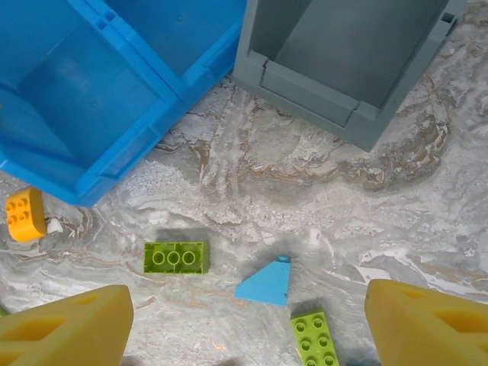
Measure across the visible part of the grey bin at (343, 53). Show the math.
True size ≈ 16.5 cm
Opposite edges: (232, 75), (422, 75)
Apparent size = 422 − 232 = 190 px
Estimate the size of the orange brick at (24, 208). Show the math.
True size ≈ 6.1 cm
Opposite edges: (22, 190), (28, 241)
Apparent size = √((28 − 22)² + (241 − 190)²) = 51 px
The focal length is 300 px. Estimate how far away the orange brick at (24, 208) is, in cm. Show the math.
Depth = focal length × true size ÷ apparent size = 300 × 6.1 ÷ 51 = 35.9 cm
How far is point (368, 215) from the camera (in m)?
0.296
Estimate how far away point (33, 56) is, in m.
0.399
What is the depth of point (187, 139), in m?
0.344
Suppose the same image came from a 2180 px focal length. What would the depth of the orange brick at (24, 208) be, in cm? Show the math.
Depth = focal length × true size ÷ apparent size = 2180 × 6.1 ÷ 51 = 260.7 cm
